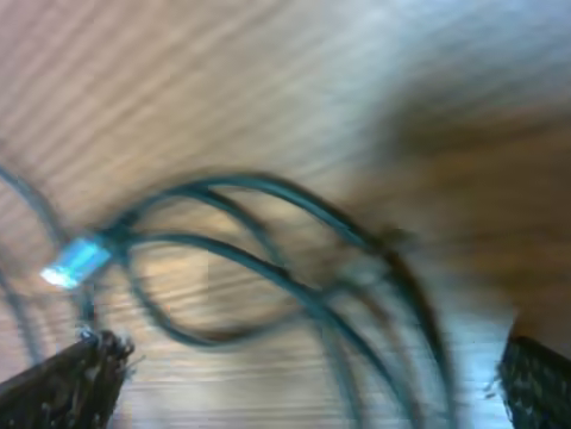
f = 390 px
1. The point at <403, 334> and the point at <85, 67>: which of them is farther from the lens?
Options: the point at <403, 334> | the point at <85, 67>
the point at <85, 67>
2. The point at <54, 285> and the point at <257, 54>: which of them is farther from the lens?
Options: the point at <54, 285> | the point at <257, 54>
the point at <54, 285>
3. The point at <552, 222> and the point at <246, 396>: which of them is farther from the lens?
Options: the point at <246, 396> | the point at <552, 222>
the point at <246, 396>
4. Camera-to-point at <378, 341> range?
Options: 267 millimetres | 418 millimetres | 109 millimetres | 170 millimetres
109 millimetres
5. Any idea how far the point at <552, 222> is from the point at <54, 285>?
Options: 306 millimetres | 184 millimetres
184 millimetres
